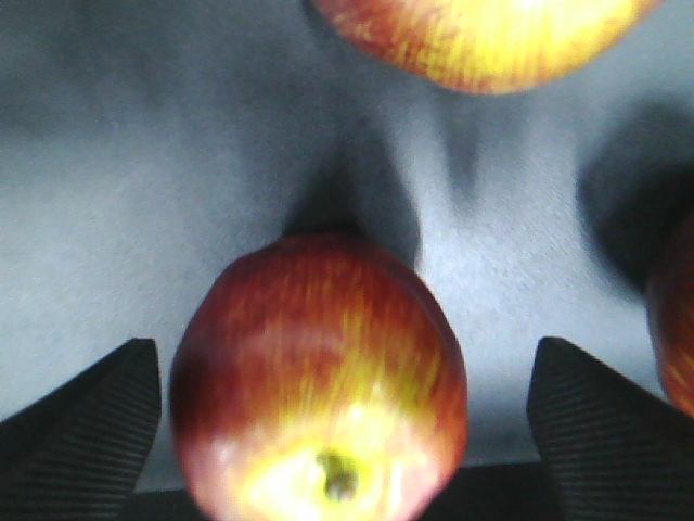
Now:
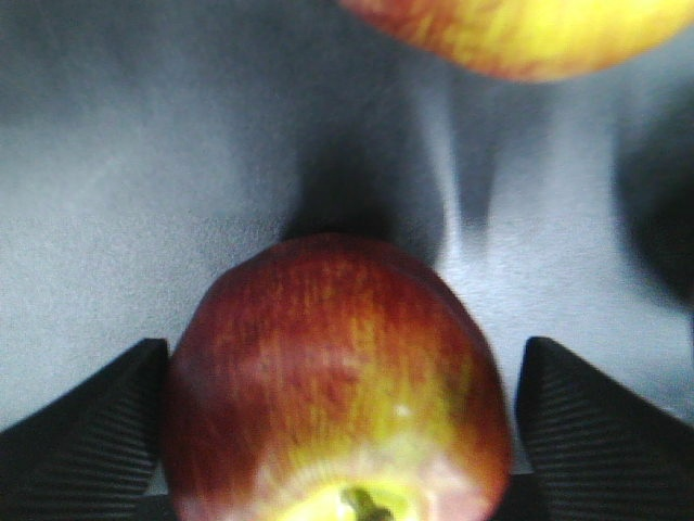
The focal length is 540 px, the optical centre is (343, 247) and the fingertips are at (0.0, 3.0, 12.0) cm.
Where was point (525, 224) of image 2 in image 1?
[502, 225]
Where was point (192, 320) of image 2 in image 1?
[208, 298]
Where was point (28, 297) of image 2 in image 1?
[56, 298]
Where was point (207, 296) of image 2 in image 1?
[222, 278]
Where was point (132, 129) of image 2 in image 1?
[156, 144]
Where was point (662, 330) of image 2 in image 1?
[625, 322]
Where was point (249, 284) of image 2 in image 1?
[261, 272]
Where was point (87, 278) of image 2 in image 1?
[110, 279]
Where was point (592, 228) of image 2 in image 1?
[561, 229]
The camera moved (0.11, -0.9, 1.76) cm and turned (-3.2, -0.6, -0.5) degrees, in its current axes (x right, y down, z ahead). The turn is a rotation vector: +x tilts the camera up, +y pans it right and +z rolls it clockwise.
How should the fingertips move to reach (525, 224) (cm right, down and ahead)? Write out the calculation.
Match in image 1: (502, 225)
Lens distortion: small
With the camera's turn undone = (502, 225) rotated by (3.2, 0.6, 0.5) degrees = (509, 196)
Parallax in y = 196 − 224 = -28 px
Pixels from centre = 196 − 247 = -51 px
Depth = (focal length × move down − pixels from centre × move ahead) / parallax = (540 × (-0.9) − (-51) × 1.76) / (-28) = (-486 − (-89.76)) / (-28) = -396.24 / (-28) = 14.2 cm
Right of the camera = (x − centre x) × depth / focal length = (525 − 343) × 14.2 / 540 = 4.8 cm
Down from the camera = (y − centre y) × depth / focal length = (224 − 247) × 14.2 / 540 = -0.6 cm
Offset = (right, down, depth) − fingertips = (4.8, -0.6, 14.2) − (0.0, 3.0, 12.0) = (4.8, -3.6, 2.2) cm
Would closing now pinch that exact spot? no
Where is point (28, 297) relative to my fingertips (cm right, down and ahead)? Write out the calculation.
Match in image 1: (56, 298)
Lens distortion: small
With the camera's turn undone = (56, 298) rotated by (3.2, 0.6, 0.5) degrees = (64, 265)
Parallax in x = 64 − 28 = 36 px
Pixels from centre = 64 − 343 = -279 px
Depth = (focal length × move right − pixels from centre × move ahead) / parallax = (540 × 0.11 − (-279) × 1.76) / 36 = (59.4 − (-491.04)) / 36 = 550.44 / 36 = 15.3 cm
Right of the camera = (x − centre x) × depth / focal length = (28 − 343) × 15.3 / 540 = -8.9 cm
Down from the camera = (y − centre y) × depth / focal length = (297 − 247) × 15.3 / 540 = 1.4 cm
Offset = (right, down, depth) − fingertips = (-8.9, 1.4, 15.3) − (0.0, 3.0, 12.0) = (-8.9, -1.6, 3.3) cm
Would closing now pinch that exact spot? no
